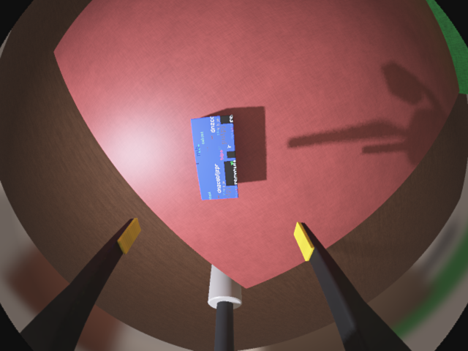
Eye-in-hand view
> how far forward along the tool axis is point (x=169, y=120) relative to the finger tips
Give it in centimeters. Tell me briefly.
Around 14 centimeters to go.
> Measure the sideways offset of point (x=111, y=103) from the jaws. Give it in centimeters. Answer in a sentence.
That's 18 centimeters left.
> Going 20 centimeters along the direction the fingers point: short of the box at (x=215, y=156) still?
No.
> What is the depth gap between the gripper fingertips and point (x=111, y=103), along the approach direction only (centimeters)? Tell me briefly.
Estimated 14 centimeters.
> Under 24 centimeters from my fingertips to point (x=205, y=176)?
Yes.
> In the wrist cam view, is the box at (x=215, y=156) up or down from where the gripper points, and by how much (centimeters)? Answer in a sentence.
Jog 2 centimeters up.
> In which lateral direction, left or right, does point (x=169, y=120) sit relative to the gripper? Tell me briefly.
Should be left.
